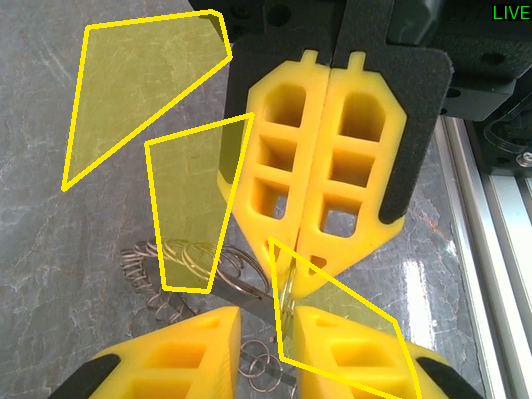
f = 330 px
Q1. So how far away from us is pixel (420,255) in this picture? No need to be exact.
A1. 0.25m

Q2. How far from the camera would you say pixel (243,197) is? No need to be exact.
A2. 0.09m

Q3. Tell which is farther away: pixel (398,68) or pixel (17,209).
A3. pixel (17,209)

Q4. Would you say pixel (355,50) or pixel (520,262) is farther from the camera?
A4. pixel (520,262)

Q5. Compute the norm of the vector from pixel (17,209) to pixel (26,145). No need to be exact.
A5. 0.08m

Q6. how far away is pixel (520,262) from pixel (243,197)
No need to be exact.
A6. 0.26m

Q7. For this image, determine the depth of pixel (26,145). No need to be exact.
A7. 0.33m

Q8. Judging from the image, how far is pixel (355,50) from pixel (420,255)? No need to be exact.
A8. 0.22m

